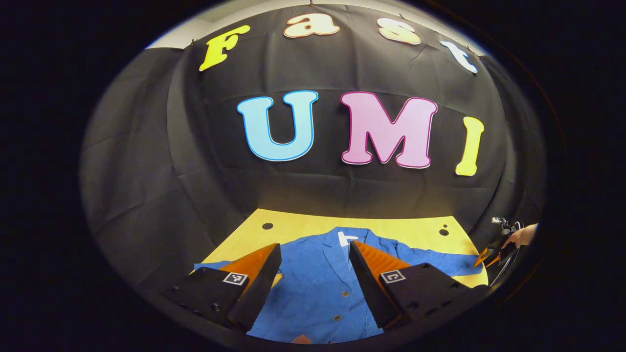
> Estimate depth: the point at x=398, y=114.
41.5 cm
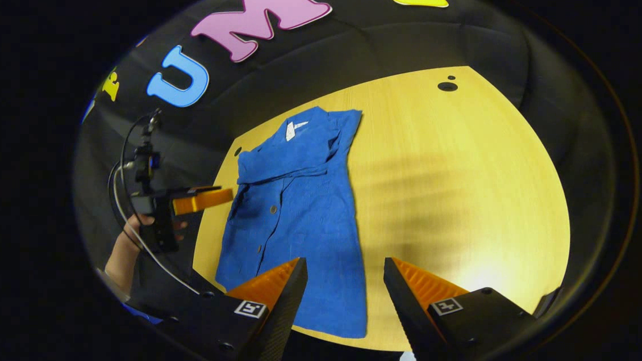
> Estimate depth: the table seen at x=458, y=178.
22.2 cm
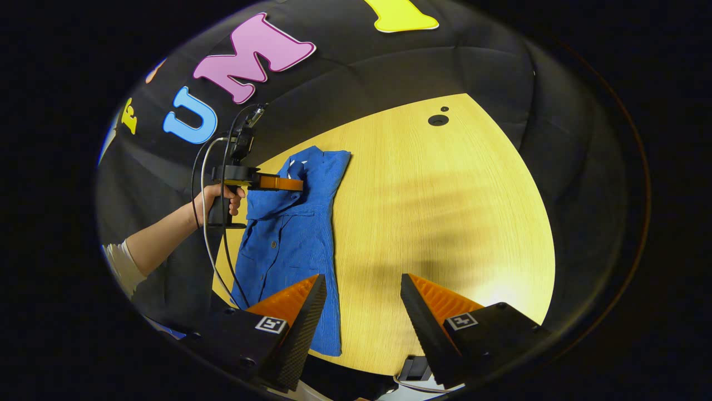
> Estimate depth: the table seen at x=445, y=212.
26.1 cm
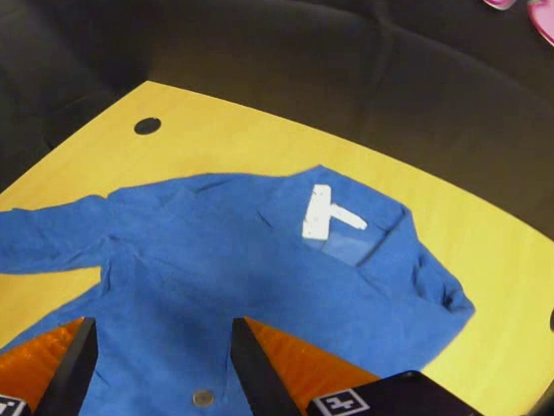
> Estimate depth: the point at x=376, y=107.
43.6 cm
